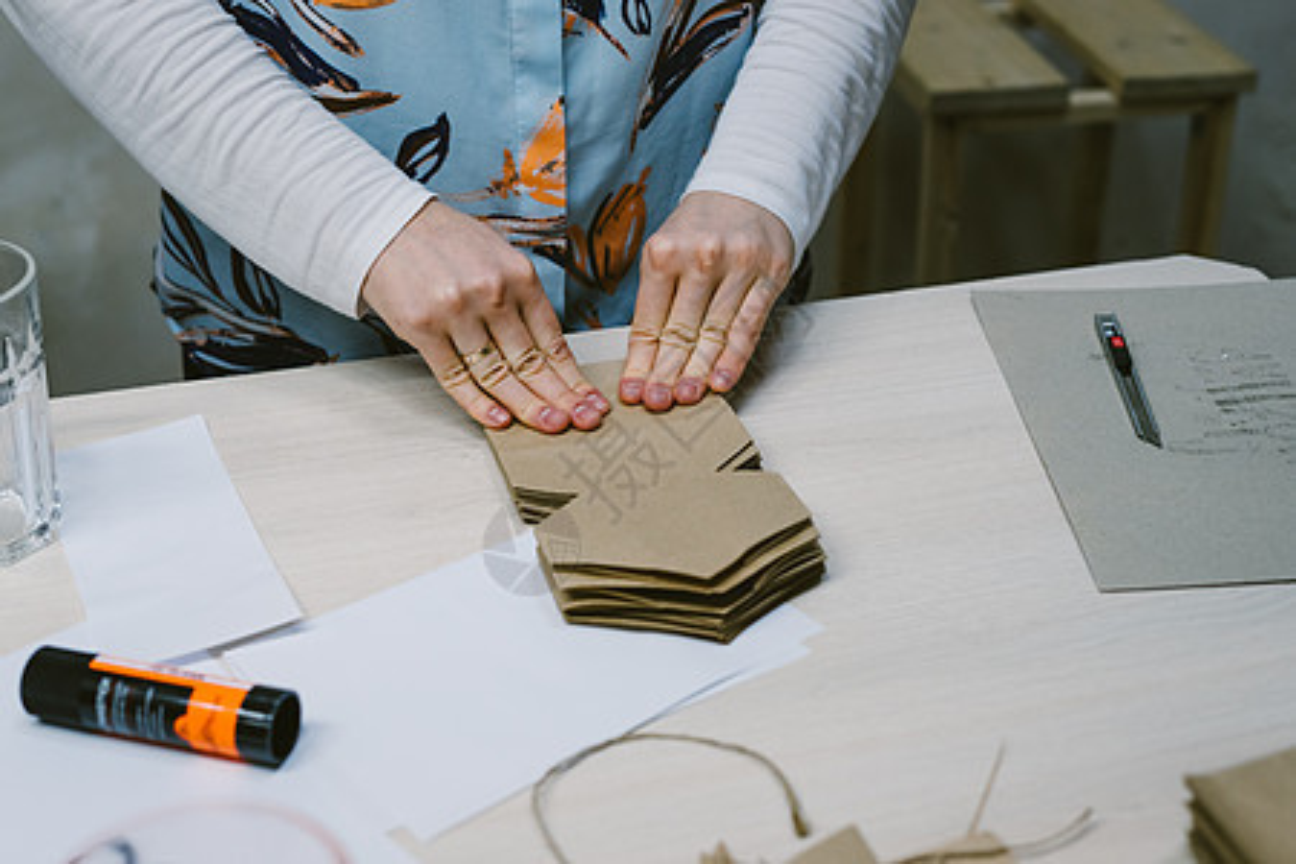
farther target (the surface at (793, 84), the black glue stick tube): The surface at (793, 84).
real distance the black glue stick tube seen at (162, 704) to the surface at (1064, 447): 47 cm.
distance from camera to the stacked kraft paper cutout seen at (660, 519): 108 cm.
the surface at (1064, 447) depth from viewpoint: 118 cm.
camera range to the white paper sheet seen at (485, 686): 103 cm.
the surface at (770, 381) depth from viewpoint: 124 cm.
